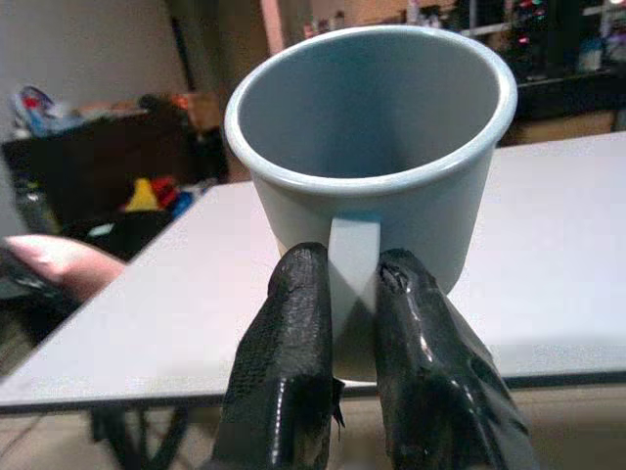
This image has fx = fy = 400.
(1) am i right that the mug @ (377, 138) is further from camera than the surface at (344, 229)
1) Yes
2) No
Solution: 1) Yes
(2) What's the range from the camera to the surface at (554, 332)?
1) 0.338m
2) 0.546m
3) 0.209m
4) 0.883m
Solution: 1) 0.338m
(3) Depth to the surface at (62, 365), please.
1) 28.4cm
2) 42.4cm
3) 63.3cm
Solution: 2) 42.4cm
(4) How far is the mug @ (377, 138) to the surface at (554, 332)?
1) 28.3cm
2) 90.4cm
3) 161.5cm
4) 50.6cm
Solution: 1) 28.3cm
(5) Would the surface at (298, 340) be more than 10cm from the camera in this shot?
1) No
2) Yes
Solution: 1) No
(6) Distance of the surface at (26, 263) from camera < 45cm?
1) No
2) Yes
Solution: 1) No
